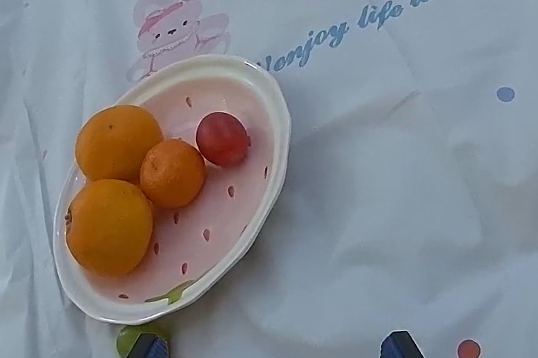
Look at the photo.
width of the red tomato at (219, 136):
0.033 metres
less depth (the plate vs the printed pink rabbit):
the plate
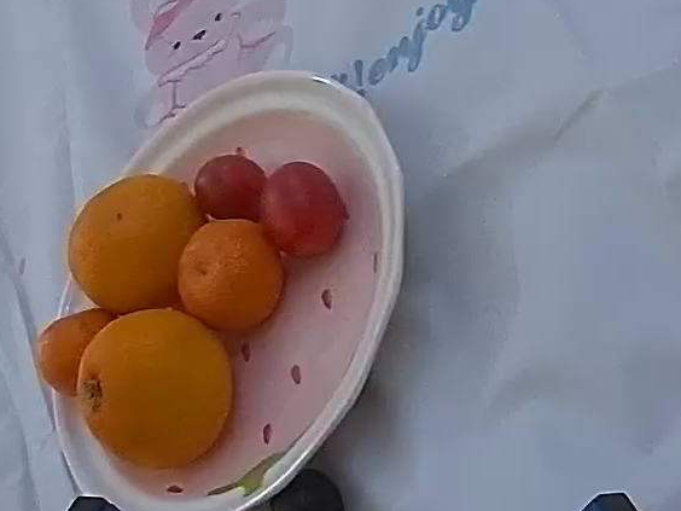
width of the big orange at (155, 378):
0.060 metres
